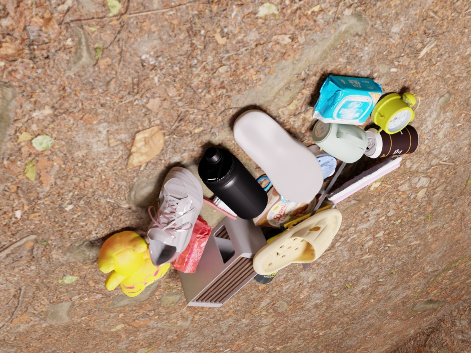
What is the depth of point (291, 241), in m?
1.075
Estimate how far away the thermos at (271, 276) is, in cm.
127.1
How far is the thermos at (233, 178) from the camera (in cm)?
97.0
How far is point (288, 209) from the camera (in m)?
1.139
